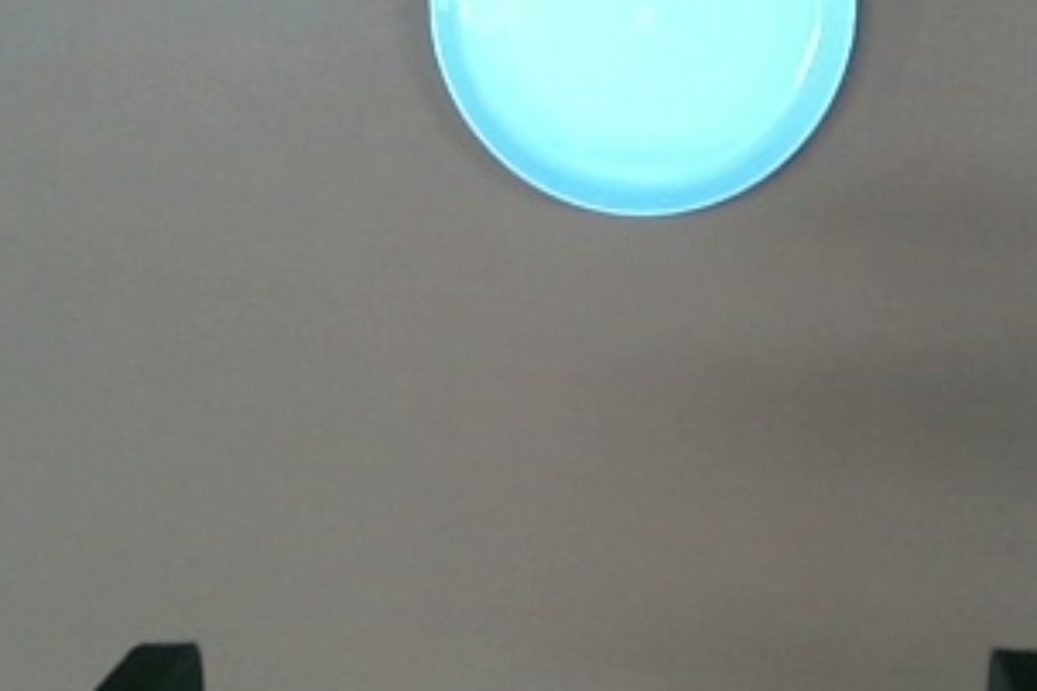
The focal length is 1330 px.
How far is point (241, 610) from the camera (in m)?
0.63
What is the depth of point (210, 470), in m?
0.62
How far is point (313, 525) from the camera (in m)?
0.62
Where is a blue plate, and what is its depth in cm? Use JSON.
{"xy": [645, 5], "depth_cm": 58.8}
